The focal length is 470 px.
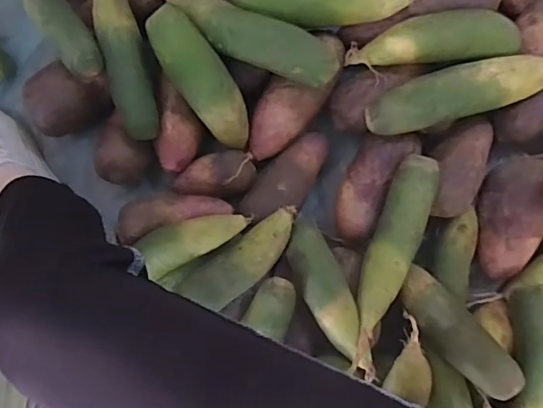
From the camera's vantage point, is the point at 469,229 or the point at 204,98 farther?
the point at 469,229

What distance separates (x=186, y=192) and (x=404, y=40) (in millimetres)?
313

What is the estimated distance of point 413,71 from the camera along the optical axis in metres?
0.612

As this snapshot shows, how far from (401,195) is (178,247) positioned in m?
0.264

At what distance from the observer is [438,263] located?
62.6cm

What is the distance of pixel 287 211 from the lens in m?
0.562

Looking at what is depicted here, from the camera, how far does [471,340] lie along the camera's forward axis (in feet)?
1.763

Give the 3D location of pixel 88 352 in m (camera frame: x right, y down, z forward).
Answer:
(-0.119, 0.096, 0.287)

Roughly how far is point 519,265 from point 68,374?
549mm

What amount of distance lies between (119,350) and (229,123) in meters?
0.345

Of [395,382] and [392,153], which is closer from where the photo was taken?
[395,382]

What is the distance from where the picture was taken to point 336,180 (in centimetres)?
65.6

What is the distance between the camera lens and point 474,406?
57.0cm

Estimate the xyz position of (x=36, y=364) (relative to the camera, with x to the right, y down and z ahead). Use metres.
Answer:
(-0.144, 0.098, 0.267)

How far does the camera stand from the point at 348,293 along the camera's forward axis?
22.13 inches

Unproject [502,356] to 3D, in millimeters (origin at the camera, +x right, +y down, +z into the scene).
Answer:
(253, 170, 540)

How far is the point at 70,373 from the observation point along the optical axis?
0.278 meters

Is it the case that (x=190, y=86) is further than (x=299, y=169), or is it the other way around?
(x=299, y=169)

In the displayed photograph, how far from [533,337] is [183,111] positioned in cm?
49.4

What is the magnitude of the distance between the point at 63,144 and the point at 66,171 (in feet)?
0.144

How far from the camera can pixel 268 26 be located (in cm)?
54.4
